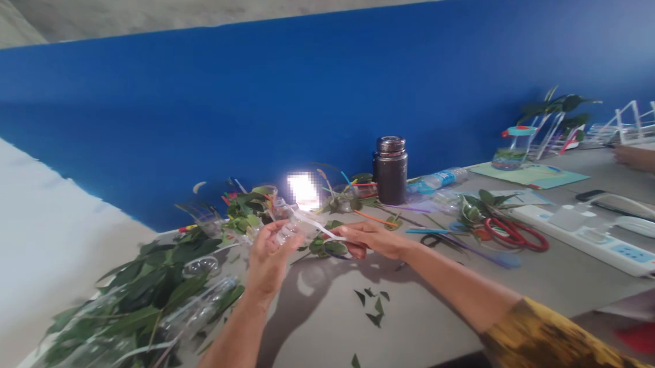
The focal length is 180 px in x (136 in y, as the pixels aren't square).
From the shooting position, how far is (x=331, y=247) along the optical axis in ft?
1.40

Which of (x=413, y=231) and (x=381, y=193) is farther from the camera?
(x=381, y=193)

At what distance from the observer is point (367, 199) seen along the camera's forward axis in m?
0.61

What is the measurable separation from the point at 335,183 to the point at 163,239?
1.848 ft

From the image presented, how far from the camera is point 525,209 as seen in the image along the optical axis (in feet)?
1.41

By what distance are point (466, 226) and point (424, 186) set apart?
0.21 metres

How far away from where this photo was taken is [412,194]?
23.06 inches

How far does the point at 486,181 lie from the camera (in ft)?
1.95

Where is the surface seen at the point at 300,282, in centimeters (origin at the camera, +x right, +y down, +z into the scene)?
(-5.4, 26.6, 38.4)

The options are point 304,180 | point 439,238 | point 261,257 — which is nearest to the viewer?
point 261,257

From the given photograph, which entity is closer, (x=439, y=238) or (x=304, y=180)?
(x=439, y=238)

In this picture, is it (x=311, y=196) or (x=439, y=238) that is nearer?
(x=439, y=238)

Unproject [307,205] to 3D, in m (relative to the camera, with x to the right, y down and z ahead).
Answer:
(-0.059, 0.087, 0.557)

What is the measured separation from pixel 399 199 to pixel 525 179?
426 mm

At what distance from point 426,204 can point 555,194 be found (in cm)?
35.1

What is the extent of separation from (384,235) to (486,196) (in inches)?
15.38

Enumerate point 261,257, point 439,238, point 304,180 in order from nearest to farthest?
point 261,257, point 439,238, point 304,180

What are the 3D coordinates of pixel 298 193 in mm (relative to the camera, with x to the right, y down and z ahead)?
(-86, 39, 552)

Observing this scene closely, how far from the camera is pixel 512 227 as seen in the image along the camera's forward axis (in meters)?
0.40

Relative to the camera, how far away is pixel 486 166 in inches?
26.97

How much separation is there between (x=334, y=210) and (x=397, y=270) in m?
0.27

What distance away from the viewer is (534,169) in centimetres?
60.8

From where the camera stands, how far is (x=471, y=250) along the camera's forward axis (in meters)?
0.37
